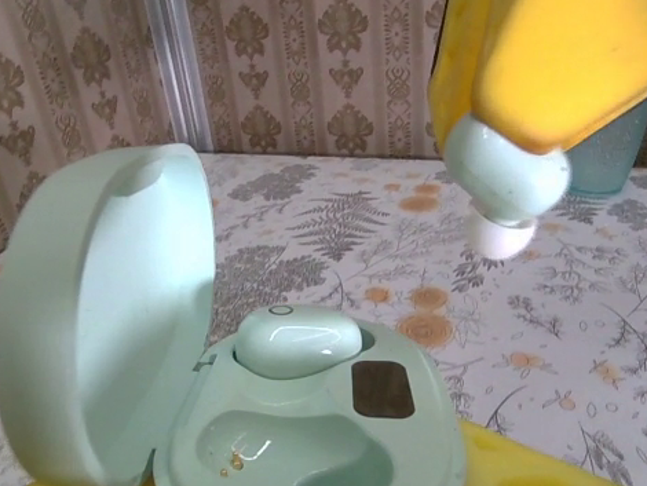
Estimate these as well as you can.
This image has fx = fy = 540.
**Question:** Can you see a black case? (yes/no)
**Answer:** no

**Question:** Range to the open mint plastic case located at (x=274, y=456) in centimetres? Digits only.
**Answer:** 6.7

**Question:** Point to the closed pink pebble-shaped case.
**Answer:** no closed pink pebble-shaped case in this image

